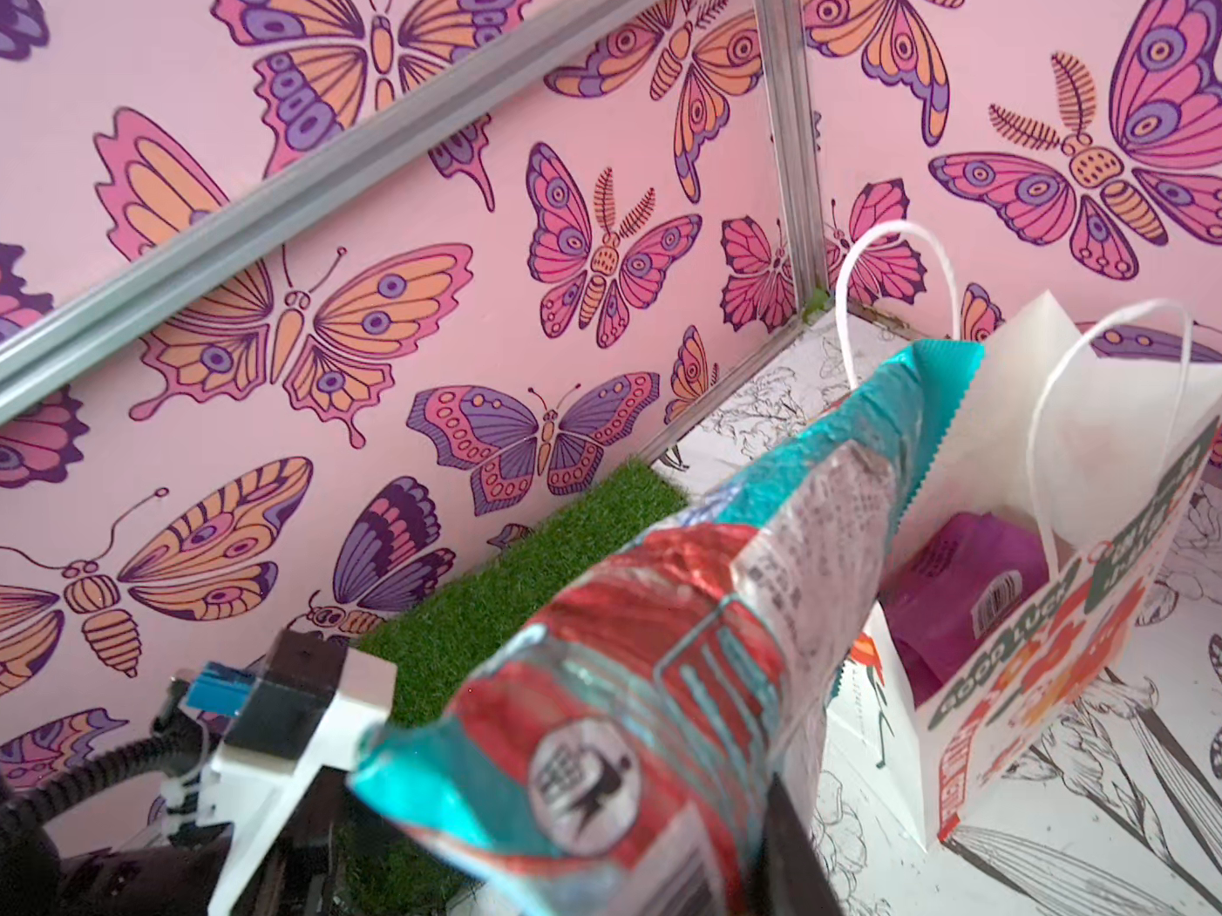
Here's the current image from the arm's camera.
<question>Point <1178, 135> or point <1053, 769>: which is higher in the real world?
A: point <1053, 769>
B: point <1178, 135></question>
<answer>B</answer>
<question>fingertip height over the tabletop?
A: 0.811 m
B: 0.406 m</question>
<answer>B</answer>
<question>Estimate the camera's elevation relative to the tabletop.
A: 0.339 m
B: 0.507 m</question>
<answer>B</answer>
